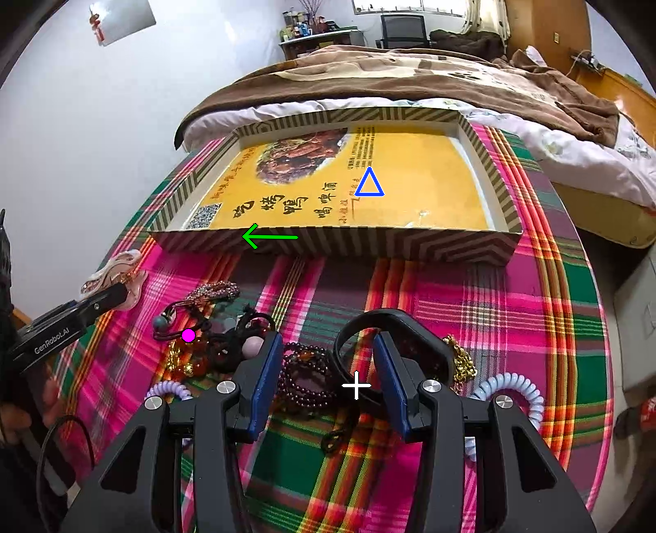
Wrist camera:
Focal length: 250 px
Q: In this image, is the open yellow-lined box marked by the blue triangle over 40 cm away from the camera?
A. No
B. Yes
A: A
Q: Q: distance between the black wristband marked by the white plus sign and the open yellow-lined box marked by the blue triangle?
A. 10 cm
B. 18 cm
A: B
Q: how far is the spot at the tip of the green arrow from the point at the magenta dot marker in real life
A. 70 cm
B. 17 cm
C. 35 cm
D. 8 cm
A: D
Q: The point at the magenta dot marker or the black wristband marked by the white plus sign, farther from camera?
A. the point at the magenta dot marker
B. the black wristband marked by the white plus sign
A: A
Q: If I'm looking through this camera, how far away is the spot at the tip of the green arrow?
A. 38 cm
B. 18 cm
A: B
